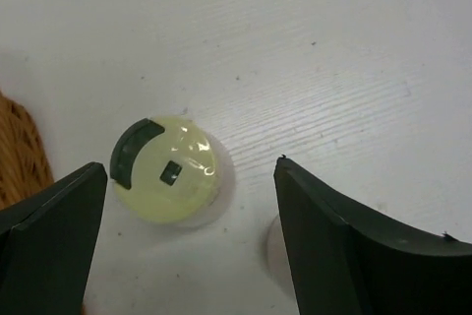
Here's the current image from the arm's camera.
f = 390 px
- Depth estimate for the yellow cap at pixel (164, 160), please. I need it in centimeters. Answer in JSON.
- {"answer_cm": 16.5}
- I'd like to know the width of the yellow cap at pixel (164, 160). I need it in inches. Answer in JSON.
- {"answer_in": 1.8}
